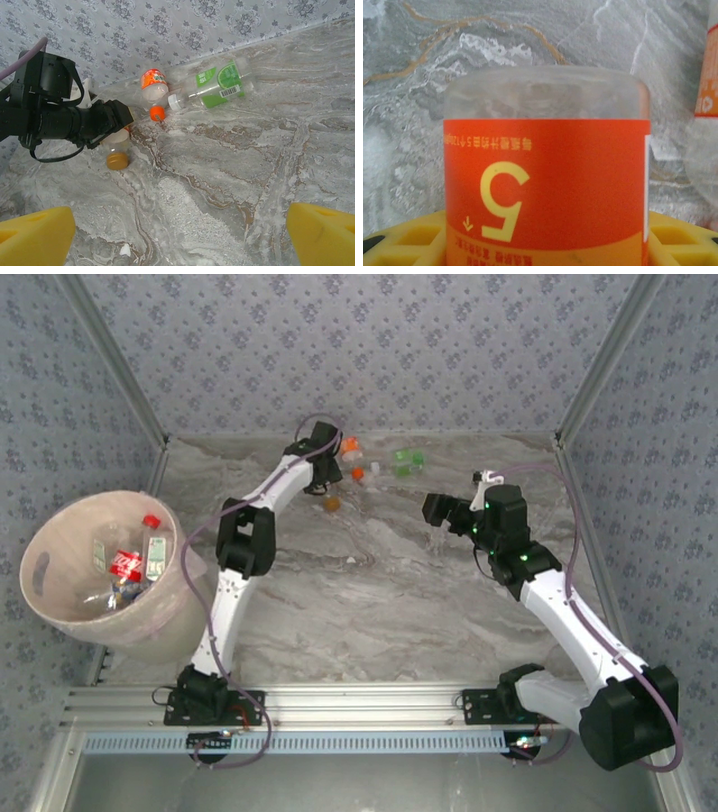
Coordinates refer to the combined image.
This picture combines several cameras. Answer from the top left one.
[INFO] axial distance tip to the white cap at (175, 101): 12.9in
